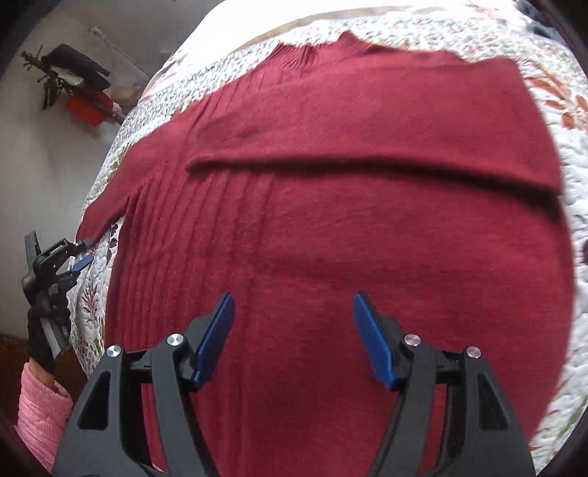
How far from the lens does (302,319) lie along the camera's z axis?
14.0 cm

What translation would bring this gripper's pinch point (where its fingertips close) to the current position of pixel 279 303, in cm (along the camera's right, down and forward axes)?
(-1.1, 0.6, 2.0)

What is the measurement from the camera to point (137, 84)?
149.1cm

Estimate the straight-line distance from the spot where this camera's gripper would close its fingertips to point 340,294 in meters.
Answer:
0.03

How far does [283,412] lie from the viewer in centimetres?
12.5

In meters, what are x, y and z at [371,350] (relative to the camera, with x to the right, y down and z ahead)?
(0.033, 0.047, 0.084)

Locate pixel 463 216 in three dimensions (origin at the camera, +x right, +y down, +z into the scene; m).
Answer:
(0.109, -0.015, 0.115)

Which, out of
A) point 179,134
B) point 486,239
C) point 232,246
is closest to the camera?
point 486,239

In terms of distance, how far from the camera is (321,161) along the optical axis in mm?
163

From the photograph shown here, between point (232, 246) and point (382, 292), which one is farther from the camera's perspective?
point (232, 246)

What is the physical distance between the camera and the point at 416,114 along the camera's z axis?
0.15 m

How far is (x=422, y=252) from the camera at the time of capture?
0.400ft

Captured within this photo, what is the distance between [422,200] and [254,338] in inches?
5.84

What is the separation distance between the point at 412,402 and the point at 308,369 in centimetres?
9.6

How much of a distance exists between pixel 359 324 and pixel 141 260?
0.24 m

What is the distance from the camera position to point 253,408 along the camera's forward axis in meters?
0.13

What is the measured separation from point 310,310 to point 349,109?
0.17 meters

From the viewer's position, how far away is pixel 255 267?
16.4 centimetres

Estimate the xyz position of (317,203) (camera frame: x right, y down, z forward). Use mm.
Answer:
(16, -27, 159)

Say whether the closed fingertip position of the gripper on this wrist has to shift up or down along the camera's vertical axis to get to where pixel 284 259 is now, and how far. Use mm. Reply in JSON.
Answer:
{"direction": "up", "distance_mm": 23}

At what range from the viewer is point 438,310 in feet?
0.36

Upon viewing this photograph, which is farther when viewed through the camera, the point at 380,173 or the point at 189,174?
the point at 189,174

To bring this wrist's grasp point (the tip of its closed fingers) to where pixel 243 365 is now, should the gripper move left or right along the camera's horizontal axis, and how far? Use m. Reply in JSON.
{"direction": "left", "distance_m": 0.038}

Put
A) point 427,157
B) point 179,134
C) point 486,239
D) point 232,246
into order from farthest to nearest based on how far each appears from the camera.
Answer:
point 179,134
point 232,246
point 427,157
point 486,239

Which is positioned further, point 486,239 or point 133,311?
point 133,311

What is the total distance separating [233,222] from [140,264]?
0.466 feet

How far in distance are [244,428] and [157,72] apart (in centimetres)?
102.4
